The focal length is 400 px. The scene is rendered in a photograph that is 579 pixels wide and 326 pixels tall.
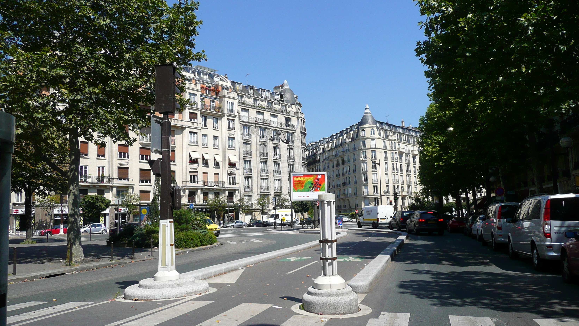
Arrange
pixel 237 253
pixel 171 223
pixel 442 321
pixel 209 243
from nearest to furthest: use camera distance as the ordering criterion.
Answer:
1. pixel 442 321
2. pixel 171 223
3. pixel 237 253
4. pixel 209 243

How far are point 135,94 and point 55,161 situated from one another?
16.7 m

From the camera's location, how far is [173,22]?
1700 centimetres

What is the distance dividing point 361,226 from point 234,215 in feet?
98.1

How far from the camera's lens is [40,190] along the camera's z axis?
1195 inches

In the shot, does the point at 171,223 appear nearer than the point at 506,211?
Yes

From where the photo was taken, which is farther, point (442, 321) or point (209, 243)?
point (209, 243)

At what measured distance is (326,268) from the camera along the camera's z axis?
644 cm

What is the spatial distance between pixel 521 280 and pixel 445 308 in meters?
3.77

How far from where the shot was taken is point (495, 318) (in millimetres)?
5789

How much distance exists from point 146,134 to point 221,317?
5285 cm

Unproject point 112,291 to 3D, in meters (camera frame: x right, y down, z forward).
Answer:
(-4.02, 2.93, 9.22)

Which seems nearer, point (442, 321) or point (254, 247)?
point (442, 321)

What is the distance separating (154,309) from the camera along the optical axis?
6.93 metres

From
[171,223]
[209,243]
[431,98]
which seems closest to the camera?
[171,223]

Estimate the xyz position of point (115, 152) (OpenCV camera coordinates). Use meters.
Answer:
(-23.13, -1.38, 53.79)

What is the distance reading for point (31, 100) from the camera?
13.7 metres

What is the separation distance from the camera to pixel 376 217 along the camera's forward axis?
131 ft

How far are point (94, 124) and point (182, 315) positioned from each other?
10446 millimetres

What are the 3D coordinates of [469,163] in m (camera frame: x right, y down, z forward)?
(14.01, 0.03, 31.52)

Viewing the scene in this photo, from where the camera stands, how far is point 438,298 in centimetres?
727

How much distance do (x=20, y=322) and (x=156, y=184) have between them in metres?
22.2

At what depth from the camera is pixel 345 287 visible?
6.48 meters
